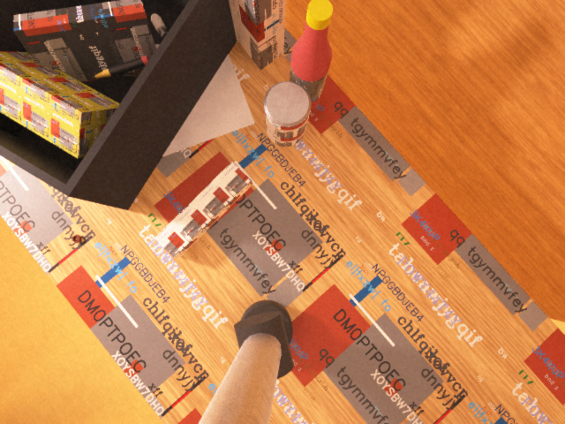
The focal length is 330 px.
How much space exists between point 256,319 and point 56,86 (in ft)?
1.416

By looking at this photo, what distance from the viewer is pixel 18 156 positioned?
1.399 ft

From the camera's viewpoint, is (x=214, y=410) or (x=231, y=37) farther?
(x=231, y=37)

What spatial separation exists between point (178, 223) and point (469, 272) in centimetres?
52.2

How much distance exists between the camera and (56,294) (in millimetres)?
1474

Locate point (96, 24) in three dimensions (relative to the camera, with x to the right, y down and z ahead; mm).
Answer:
(-268, -271, 471)

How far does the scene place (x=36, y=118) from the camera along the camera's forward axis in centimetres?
45.6

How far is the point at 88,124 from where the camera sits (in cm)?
44.4

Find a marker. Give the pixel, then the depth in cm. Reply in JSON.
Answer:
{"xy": [123, 67], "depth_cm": 52.3}

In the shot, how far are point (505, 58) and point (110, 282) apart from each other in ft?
2.570

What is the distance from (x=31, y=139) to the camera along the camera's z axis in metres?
0.599

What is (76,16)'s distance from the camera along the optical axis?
46.5 cm

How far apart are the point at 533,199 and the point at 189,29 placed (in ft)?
2.539

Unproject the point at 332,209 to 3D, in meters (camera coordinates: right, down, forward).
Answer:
(0.091, -0.004, 0.597)

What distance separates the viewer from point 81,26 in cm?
46.6

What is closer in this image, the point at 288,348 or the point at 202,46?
the point at 288,348

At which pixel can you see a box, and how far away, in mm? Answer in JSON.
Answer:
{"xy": [204, 210], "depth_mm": 555}

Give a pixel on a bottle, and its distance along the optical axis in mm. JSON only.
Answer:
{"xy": [312, 51], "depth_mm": 445}

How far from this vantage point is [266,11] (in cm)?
48.1

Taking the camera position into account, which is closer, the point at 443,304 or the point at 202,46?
the point at 202,46

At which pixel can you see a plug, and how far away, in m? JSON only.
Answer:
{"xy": [159, 25], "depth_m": 0.605}
